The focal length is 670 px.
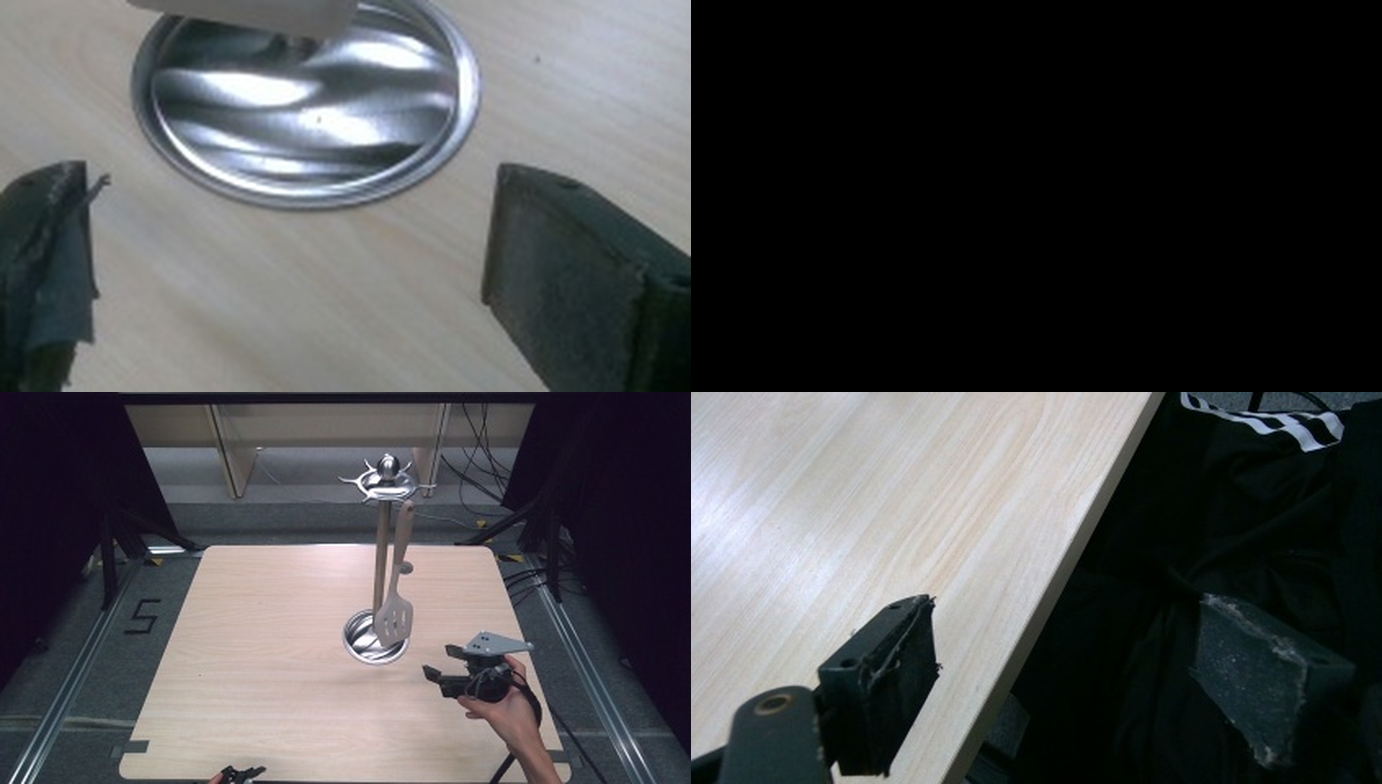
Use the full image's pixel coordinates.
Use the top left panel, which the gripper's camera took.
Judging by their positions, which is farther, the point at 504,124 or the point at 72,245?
the point at 504,124

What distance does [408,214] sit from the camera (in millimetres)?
256

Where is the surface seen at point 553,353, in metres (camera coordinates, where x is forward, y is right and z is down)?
(0.093, 0.026, 0.020)

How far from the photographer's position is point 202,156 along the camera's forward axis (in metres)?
0.258

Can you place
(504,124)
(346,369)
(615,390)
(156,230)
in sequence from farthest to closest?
(504,124)
(156,230)
(346,369)
(615,390)

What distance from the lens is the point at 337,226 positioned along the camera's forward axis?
9.84 inches

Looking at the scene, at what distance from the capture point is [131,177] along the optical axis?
254 millimetres

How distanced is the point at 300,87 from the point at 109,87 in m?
0.084

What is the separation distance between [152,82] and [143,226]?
70 millimetres

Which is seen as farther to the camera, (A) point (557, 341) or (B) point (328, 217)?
(B) point (328, 217)

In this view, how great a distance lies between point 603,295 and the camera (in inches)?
3.26

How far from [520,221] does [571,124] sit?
7.89 inches

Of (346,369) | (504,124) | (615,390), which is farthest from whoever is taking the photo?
(504,124)

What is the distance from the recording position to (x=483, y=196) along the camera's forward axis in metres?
0.263

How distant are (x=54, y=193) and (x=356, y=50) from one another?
0.222 m

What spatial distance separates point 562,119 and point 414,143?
64mm

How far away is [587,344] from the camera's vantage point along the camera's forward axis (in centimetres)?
8.6

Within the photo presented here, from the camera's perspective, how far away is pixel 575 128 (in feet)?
0.938

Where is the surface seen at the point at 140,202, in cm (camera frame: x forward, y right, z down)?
(24.8, -7.8, 0.3)

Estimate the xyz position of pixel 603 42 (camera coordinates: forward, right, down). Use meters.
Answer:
(0.317, 0.112, -0.069)

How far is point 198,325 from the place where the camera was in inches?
8.77

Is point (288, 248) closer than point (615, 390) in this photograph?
No

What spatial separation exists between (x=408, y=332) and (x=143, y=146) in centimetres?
12.5
